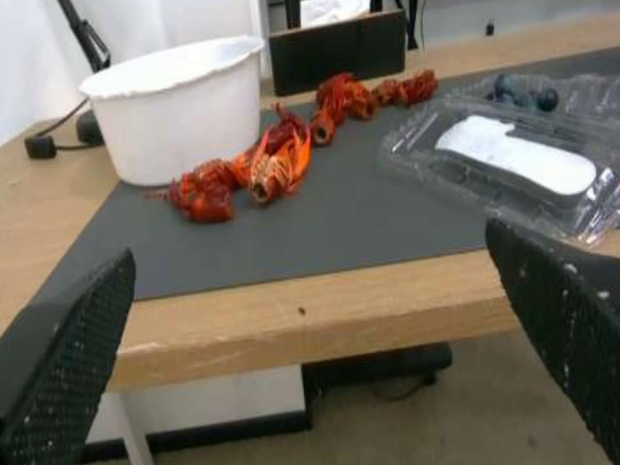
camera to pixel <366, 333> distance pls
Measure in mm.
That's 271 mm.
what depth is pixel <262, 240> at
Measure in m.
0.351 m, roughly.
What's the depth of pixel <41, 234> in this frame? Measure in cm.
Estimated at 41.3 cm.
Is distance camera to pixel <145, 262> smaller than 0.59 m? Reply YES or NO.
YES
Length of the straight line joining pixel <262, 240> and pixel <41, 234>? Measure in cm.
They're about 24.7 cm apart.
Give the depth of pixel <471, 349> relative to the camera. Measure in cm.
It's roughly 138.4 cm from the lens.
